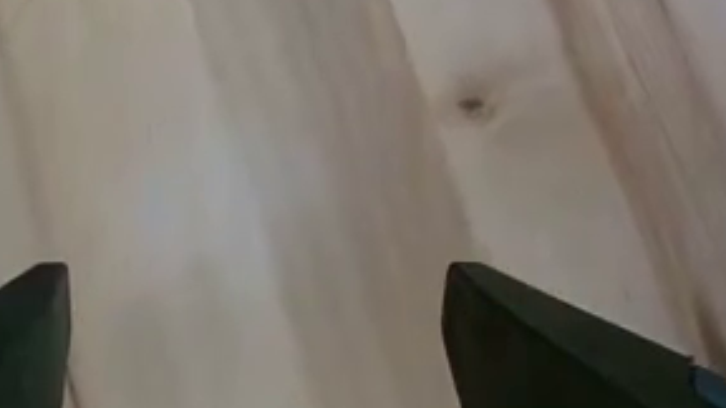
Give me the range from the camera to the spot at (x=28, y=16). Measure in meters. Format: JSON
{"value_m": 0.179}
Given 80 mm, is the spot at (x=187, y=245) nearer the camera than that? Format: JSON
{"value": false}
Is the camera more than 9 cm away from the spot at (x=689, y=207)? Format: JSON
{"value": true}
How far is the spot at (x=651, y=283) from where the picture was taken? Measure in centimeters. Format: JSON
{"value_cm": 18.7}
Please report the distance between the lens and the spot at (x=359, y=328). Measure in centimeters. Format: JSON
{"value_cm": 18.1}
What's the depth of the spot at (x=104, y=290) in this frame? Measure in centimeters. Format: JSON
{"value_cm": 17.7}
